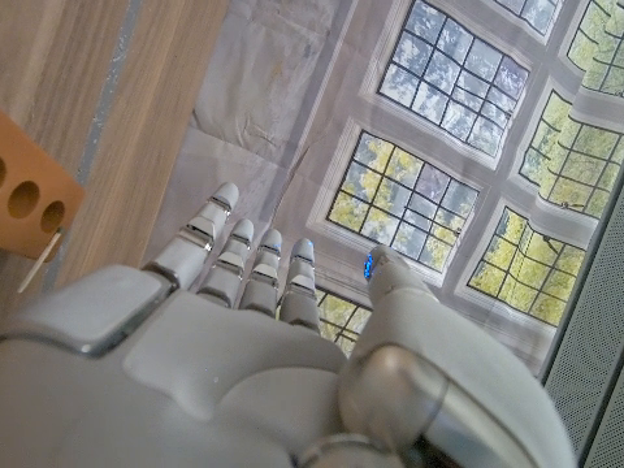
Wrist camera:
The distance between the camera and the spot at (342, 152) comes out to 21.2 inches.
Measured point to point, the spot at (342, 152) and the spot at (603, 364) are 51.4 inches apart.
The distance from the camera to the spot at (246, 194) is 20.1 inches.
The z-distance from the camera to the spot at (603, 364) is 46.3 inches.
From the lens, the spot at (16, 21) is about 5.6 inches away.
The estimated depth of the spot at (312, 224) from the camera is 21.2 inches.
